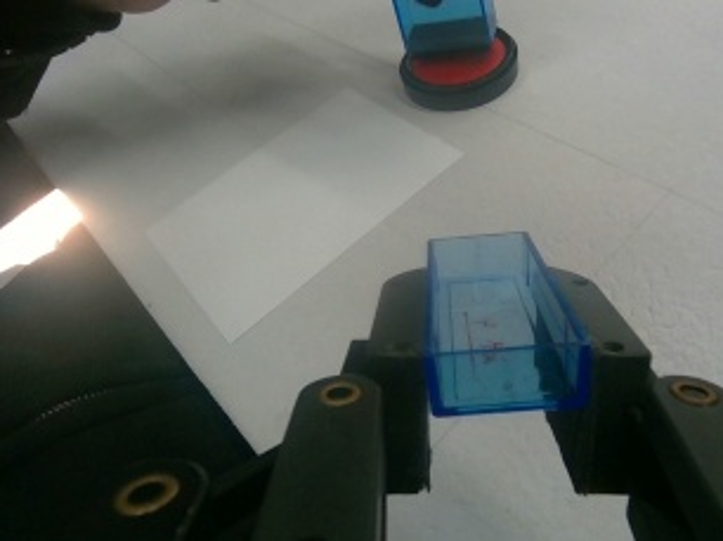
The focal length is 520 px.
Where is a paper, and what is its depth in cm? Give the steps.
Location: (246, 242)
Opposite edges: (187, 287), (395, 119)
Apparent span = sqrt((395 - 187)^2 + (287 - 119)^2) = 267 px
Actual span: about 14.3 cm
Depth = focal length * actual span / apparent span = 520 * 14.3 / 267 = 27.9 cm
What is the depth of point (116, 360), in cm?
23.0
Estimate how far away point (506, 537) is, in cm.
16.4
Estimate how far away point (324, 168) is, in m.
0.281
